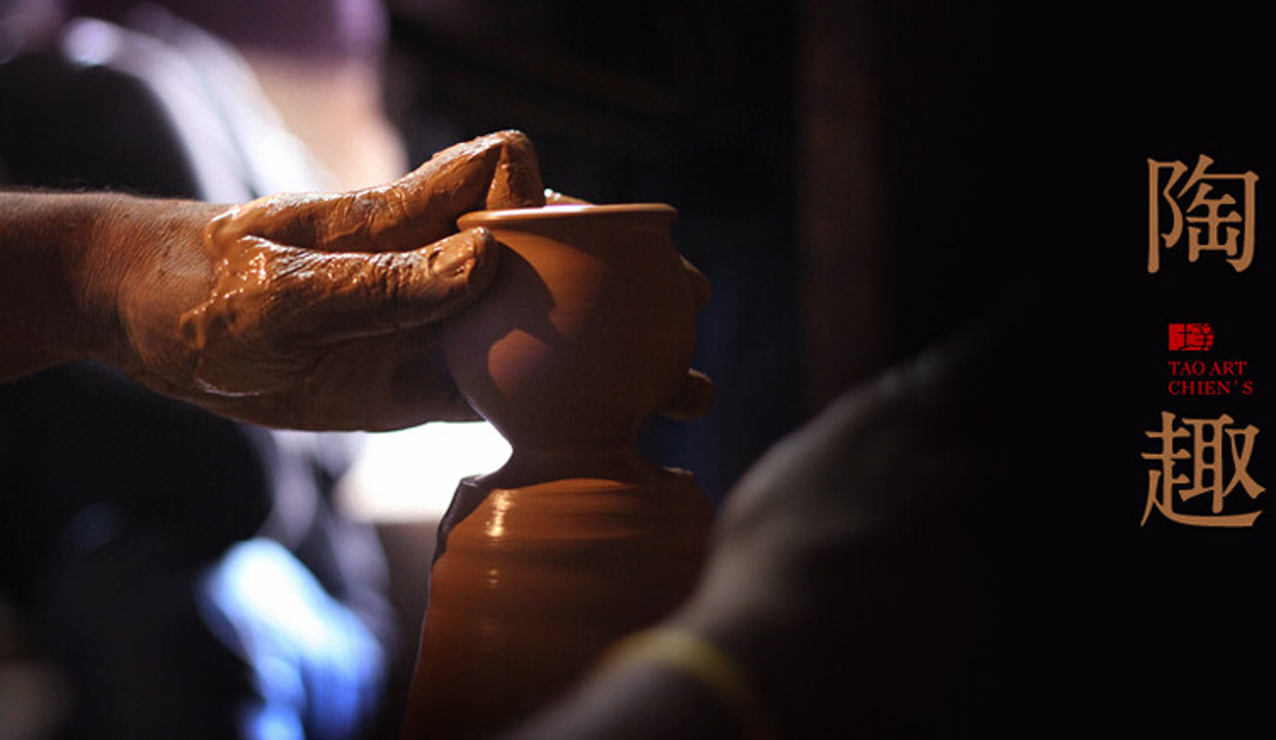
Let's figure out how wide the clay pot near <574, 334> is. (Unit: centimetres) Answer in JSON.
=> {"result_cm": 10.0}
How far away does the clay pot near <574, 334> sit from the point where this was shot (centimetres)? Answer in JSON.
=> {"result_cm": 50.5}
